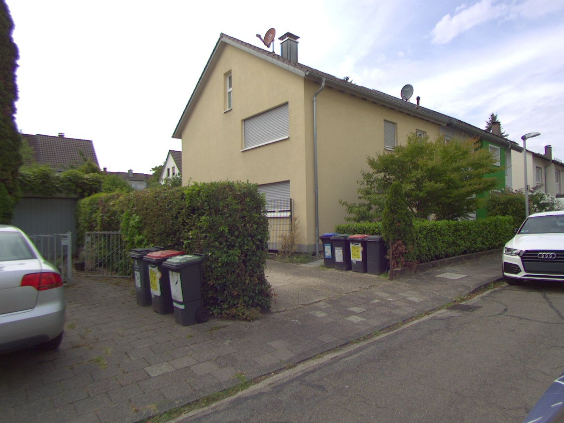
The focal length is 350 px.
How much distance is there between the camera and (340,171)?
1258 centimetres

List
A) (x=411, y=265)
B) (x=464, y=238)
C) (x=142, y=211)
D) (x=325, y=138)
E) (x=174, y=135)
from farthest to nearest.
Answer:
1. (x=174, y=135)
2. (x=325, y=138)
3. (x=464, y=238)
4. (x=411, y=265)
5. (x=142, y=211)

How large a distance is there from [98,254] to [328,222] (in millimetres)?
7035

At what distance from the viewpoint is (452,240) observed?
9.87 metres

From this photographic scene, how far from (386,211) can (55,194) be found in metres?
12.0

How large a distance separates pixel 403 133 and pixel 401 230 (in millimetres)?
8531

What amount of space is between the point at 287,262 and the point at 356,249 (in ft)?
7.72

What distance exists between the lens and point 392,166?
11.9 meters

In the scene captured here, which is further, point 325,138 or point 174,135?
point 174,135

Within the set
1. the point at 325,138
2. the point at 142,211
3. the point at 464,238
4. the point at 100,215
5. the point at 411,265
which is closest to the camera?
the point at 142,211

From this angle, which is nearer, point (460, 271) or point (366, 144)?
point (460, 271)

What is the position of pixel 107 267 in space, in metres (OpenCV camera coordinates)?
(-4.36, 1.34, 8.80)

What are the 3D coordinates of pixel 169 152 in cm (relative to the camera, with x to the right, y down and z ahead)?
(-1570, -798, 4879)

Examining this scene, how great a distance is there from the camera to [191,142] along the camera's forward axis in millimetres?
17821

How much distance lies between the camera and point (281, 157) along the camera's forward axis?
12.4 meters

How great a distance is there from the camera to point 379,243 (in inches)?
330

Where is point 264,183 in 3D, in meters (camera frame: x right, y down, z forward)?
(-0.65, -1.05, 13.37)

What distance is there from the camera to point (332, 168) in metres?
12.3

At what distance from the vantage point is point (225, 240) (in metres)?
5.13

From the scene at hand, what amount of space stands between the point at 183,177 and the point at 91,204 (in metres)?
8.24

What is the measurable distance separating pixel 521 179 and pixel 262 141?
88.5ft

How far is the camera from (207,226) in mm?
5069

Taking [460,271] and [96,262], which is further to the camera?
[96,262]
